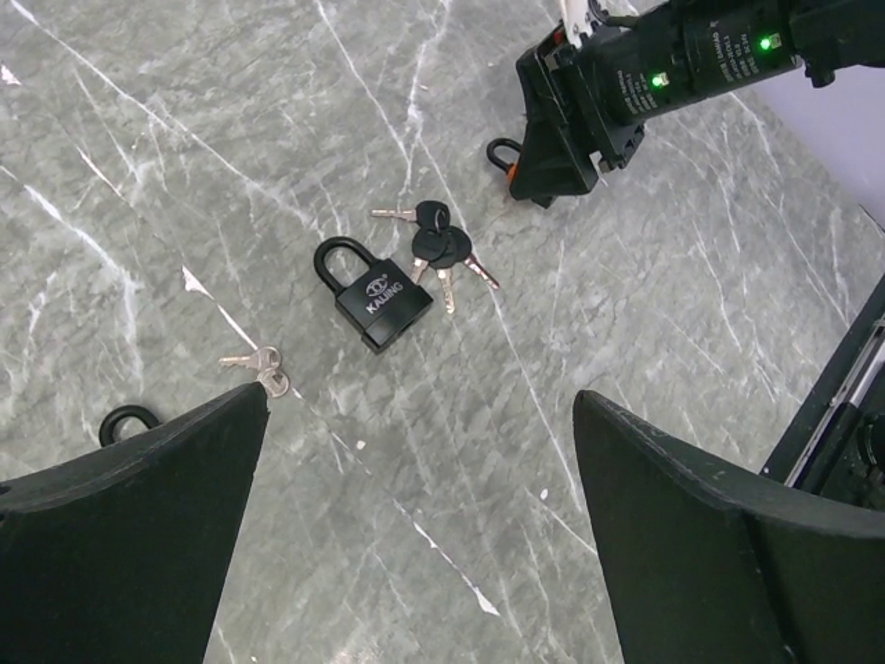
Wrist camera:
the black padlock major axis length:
9.0 cm
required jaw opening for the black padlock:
5.2 cm
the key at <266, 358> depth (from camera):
37.3 cm
